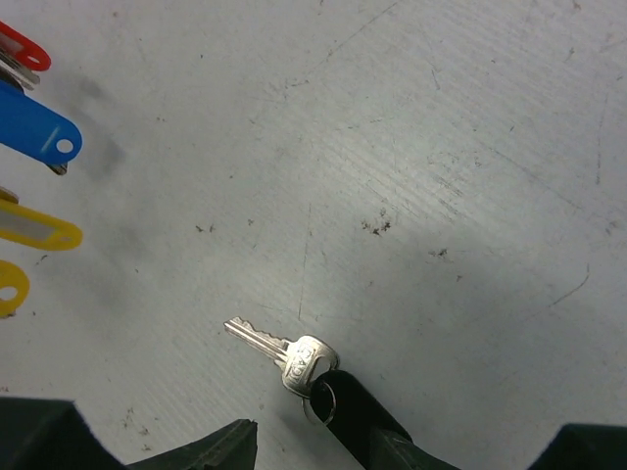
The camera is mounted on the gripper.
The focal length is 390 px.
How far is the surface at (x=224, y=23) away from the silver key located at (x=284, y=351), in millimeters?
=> The distance is about 146mm.
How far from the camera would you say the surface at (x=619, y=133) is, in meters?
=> Roughly 0.127m from the viewpoint.
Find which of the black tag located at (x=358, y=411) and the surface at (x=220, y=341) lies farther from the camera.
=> My answer is the surface at (x=220, y=341).
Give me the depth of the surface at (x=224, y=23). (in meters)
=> Maybe 0.171m.
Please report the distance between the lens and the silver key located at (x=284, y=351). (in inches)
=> 6.3in from the camera.
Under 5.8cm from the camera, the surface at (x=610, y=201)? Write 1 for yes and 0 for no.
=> 0
